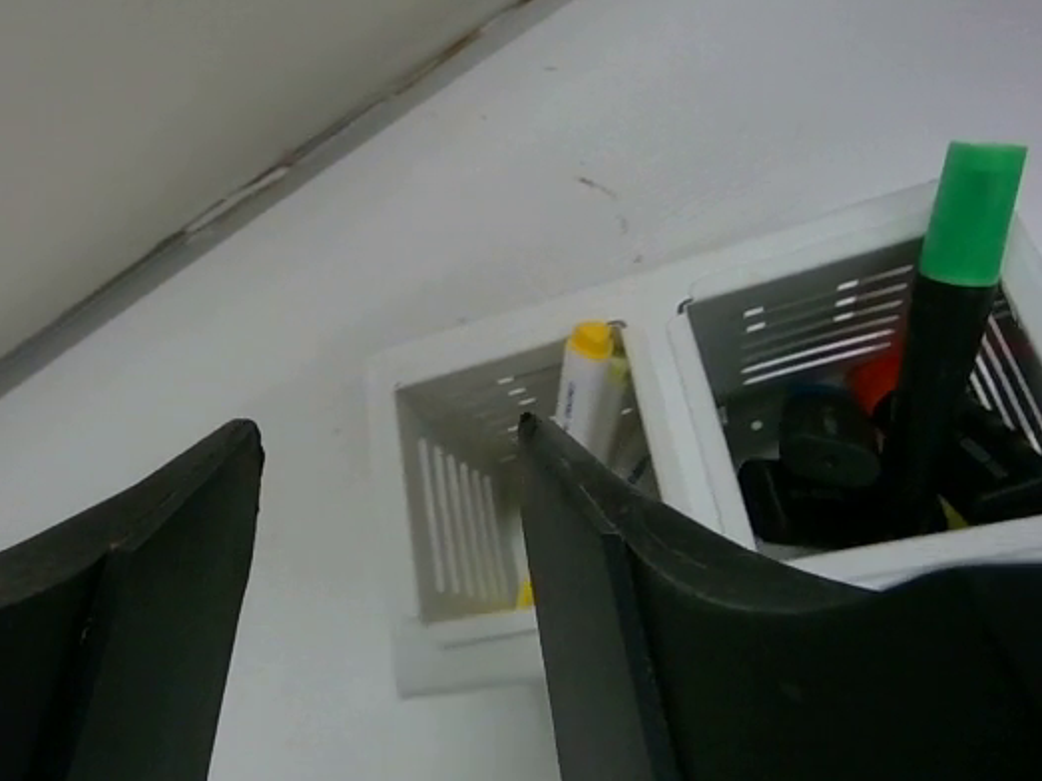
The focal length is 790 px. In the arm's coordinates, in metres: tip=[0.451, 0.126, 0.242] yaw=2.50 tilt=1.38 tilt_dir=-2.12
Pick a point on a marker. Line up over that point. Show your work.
Marker: at (963, 248)
Where the gripper would land: (633, 600)
Gap right in the image ≈ 0.114 m
Gap up in the image ≈ 0.049 m
Image right, in the arm's axes = (cos(yaw), sin(yaw)) = (cos(2.50), sin(2.50)) = (-0.801, 0.598)
Image up, in the arm's axes = (-sin(yaw), cos(yaw)) = (-0.598, -0.801)
Move = gap right × image right + gap up × image up = 0.114 × (-0.801, 0.598) + 0.049 × (-0.598, -0.801) = (-0.121, 0.029) m
Target = tip + move = (0.451, 0.126) + (-0.121, 0.029) = (0.330, 0.155) m
Distance to move = √((-0.121)² + 0.029²) = 0.124 m
Already lined up (within 0.02 m)? 0.124 ≥ 0.02, so no
